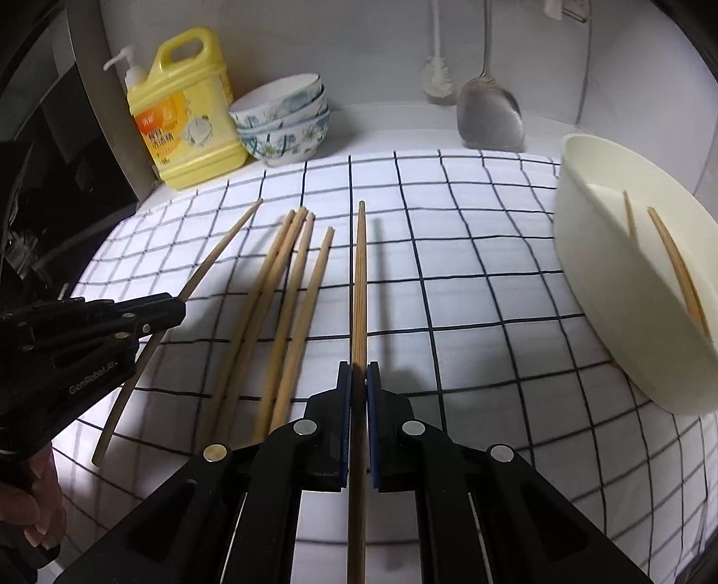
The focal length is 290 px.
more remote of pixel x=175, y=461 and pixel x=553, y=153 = Pixel x=553, y=153
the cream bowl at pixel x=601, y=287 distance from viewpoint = 125 mm
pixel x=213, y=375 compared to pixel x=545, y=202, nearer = Pixel x=213, y=375
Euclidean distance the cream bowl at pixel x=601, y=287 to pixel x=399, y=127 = 348 mm
